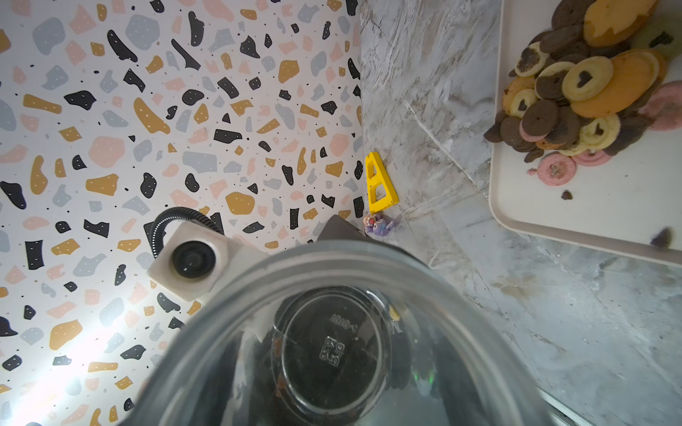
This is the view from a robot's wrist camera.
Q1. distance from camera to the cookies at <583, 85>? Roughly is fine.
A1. I'd estimate 20 cm.

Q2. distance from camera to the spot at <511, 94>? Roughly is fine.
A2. I'd estimate 27 cm.

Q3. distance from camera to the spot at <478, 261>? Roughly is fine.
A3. I'd estimate 34 cm.

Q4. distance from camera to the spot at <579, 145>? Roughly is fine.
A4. I'd estimate 22 cm.

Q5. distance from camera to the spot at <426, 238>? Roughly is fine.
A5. I'd estimate 43 cm.

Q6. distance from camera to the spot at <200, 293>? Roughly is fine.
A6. I'd estimate 13 cm.

